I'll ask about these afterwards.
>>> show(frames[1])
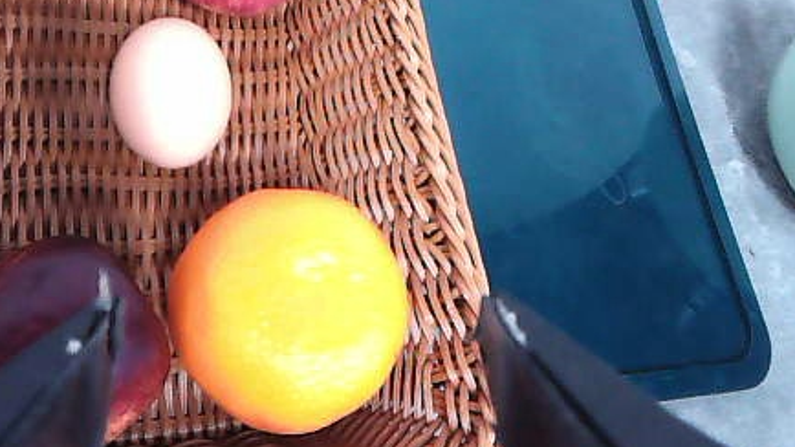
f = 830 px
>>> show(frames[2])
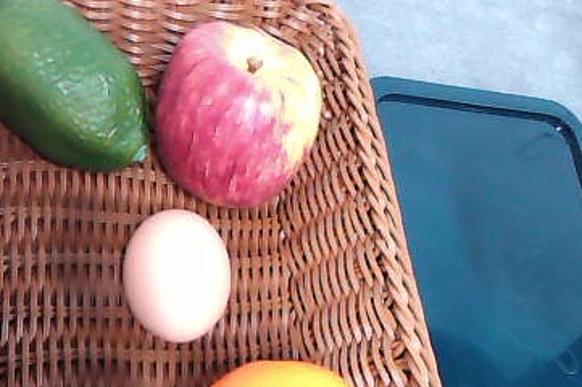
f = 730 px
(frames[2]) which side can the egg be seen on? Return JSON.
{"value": "left"}
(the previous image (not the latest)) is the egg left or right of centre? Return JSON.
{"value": "left"}
